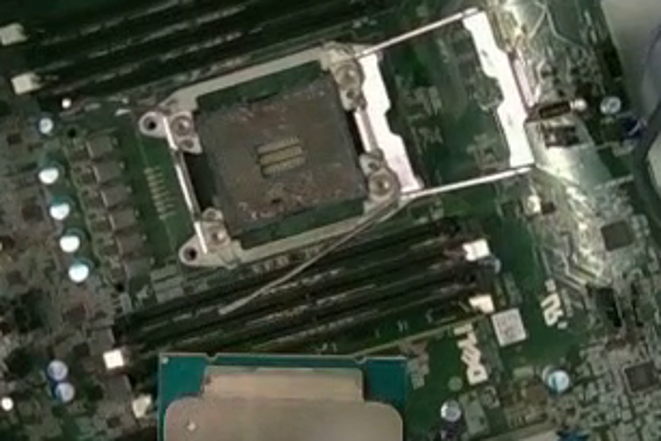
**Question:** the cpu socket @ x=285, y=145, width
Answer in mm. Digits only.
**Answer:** 86

